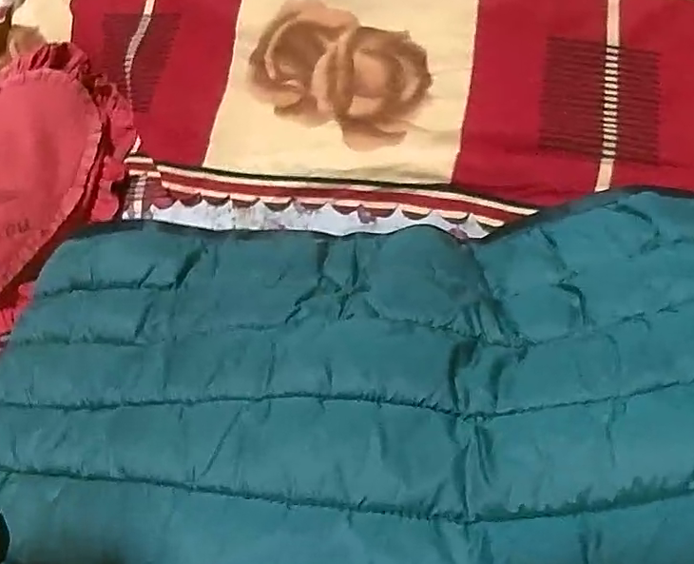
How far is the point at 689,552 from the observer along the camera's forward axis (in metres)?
0.14

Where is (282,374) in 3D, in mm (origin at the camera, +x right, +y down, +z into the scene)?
(-26, 36, 230)

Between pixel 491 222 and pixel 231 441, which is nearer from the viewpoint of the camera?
pixel 231 441

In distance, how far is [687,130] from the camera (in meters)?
0.50

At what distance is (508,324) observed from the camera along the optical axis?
256 millimetres

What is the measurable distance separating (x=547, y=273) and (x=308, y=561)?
17.8cm

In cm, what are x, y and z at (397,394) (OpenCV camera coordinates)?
(1.9, 4.2, 21.5)

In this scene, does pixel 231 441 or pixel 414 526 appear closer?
pixel 414 526

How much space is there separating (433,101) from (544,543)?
1.594ft

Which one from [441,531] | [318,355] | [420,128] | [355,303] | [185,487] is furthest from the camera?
[420,128]

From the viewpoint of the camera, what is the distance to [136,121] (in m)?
0.66

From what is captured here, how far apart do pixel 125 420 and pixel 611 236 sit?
24.3cm

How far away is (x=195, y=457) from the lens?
0.21 m

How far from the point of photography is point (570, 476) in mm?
178

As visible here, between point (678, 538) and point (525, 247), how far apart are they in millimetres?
180

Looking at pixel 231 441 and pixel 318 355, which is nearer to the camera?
pixel 231 441

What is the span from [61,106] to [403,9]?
1.394 feet

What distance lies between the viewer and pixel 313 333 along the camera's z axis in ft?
0.81

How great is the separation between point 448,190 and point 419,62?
14.4 centimetres

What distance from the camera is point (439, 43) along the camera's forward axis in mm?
572

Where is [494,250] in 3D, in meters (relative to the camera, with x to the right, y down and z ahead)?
(0.078, -0.018, 0.310)

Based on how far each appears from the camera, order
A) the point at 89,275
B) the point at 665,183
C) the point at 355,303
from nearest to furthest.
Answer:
the point at 355,303 < the point at 89,275 < the point at 665,183

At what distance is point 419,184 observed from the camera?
565mm
